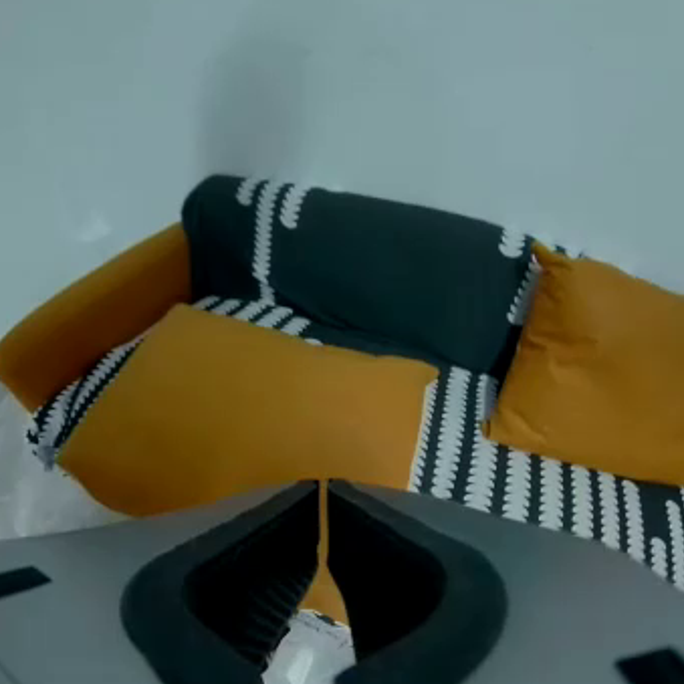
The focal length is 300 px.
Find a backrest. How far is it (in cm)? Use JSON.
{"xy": [436, 281], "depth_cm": 56.1}
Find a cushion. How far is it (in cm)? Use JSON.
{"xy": [584, 368], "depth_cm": 35.7}
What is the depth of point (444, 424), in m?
0.500
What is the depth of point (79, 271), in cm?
109.4
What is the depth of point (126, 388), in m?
0.422
